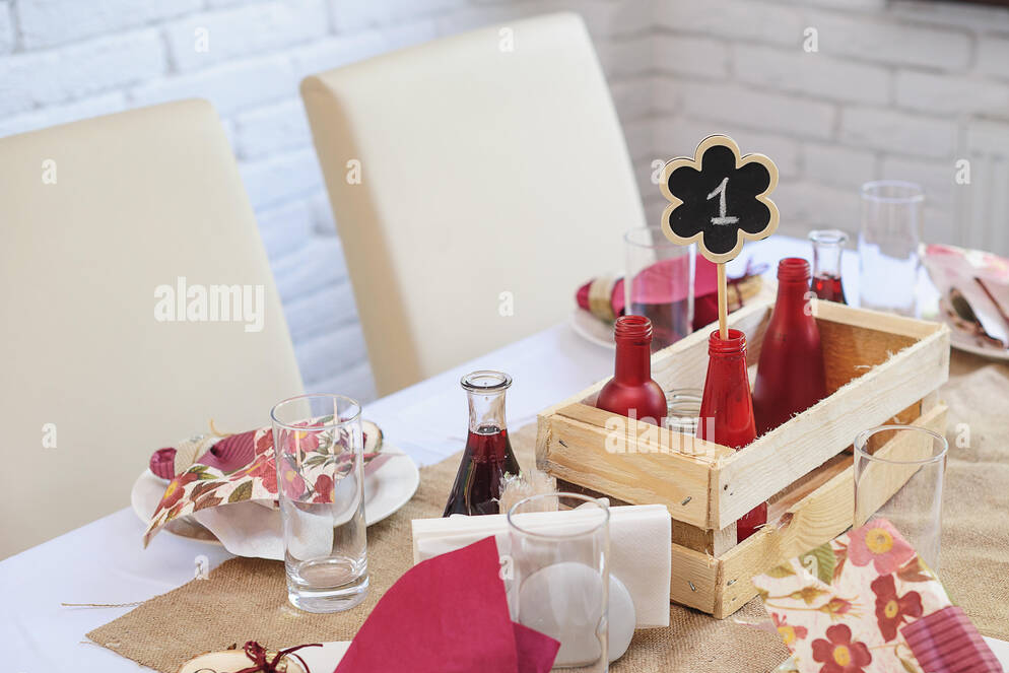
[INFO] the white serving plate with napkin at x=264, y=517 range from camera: 1.63 m.
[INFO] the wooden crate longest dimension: 0.32 m.
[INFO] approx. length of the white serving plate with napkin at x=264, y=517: 0.24 m.
